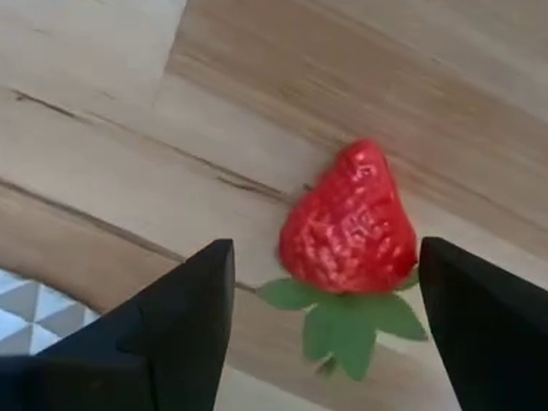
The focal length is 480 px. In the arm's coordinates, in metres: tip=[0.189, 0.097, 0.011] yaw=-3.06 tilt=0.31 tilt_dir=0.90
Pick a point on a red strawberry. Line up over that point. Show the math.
Red strawberry: pixel (348, 234)
Going straight down, the gripper lands at: (335, 251)
Gap right in the picture: about 0.002 m
Gap up in the picture: about 0.004 m
Picture right, in the arm's axes = (cos(yaw), sin(yaw)) = (cos(-3.06), sin(-3.06)) = (-0.997, -0.082)
Picture up, in the arm's axes = (-sin(yaw), cos(yaw)) = (0.082, -0.997)
Move = gap right * picture right + gap up * picture up = 0.002 * (-0.997, -0.082) + 0.004 * (0.082, -0.997) = (-0.002, -0.004) m
Target = tip + move = (0.189, 0.097) + (-0.002, -0.004) = (0.187, 0.093) m
Length of the move = sqrt((-0.002)^2 + (-0.004)^2) = 0.004 m
Lined up to begin with (within 0.02 m)? 0.004 < 0.02, so yes
